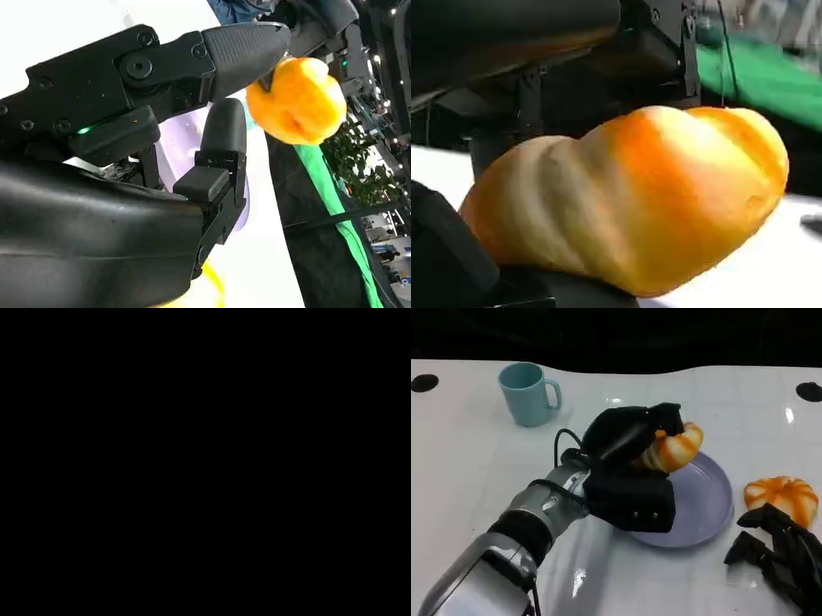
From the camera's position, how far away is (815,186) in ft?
2.56

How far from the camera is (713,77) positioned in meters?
0.76

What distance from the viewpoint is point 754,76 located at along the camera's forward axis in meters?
0.81

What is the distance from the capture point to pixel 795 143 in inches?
30.26

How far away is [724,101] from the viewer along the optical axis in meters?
0.75

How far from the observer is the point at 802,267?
41.5 cm

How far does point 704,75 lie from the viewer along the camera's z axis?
0.76m
